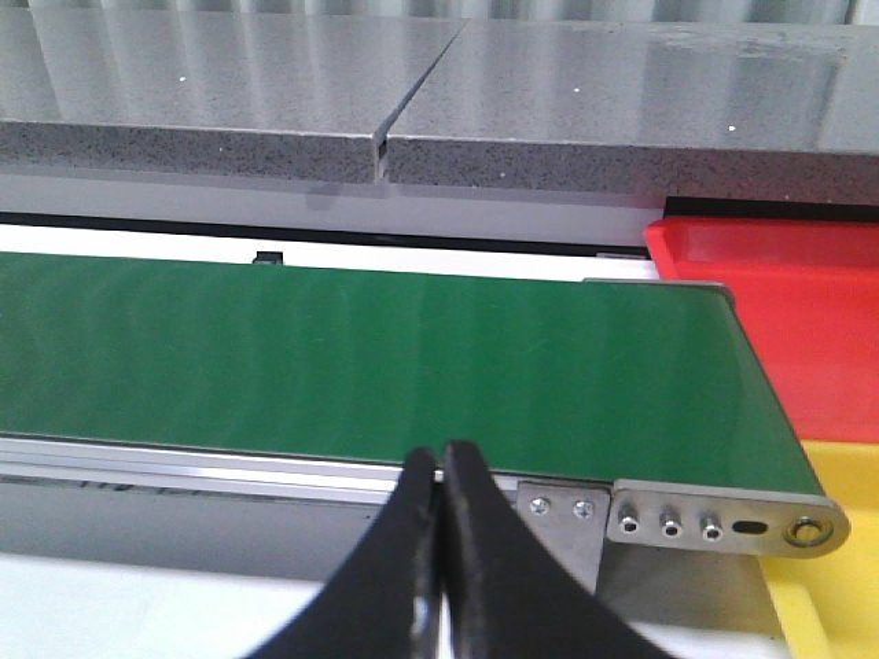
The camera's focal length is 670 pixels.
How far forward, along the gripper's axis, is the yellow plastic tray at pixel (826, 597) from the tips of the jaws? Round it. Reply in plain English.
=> Only counting the approach direction, the yellow plastic tray is forward of the fingertip plane by 5 inches.
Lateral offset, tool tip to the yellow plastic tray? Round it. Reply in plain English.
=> Centering the tool tip on the yellow plastic tray calls for a sideways translation of 6 inches right.
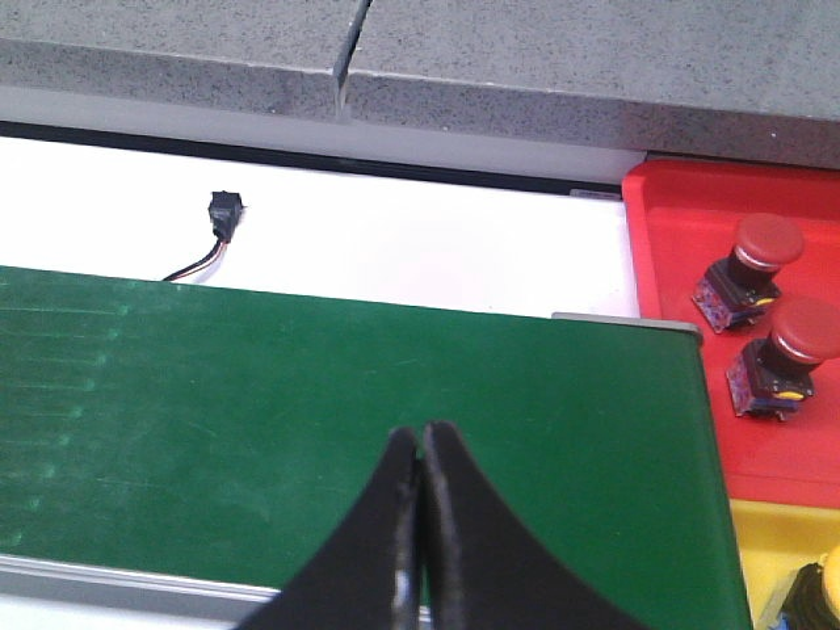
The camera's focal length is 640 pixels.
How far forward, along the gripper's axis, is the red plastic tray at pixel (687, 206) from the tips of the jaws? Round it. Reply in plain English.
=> Only counting the approach direction, the red plastic tray at pixel (687, 206) is forward of the fingertip plane by 15 inches.
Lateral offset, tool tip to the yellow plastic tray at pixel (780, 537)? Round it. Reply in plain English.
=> Centering the tool tip on the yellow plastic tray at pixel (780, 537) calls for a sideways translation of 7 inches right.
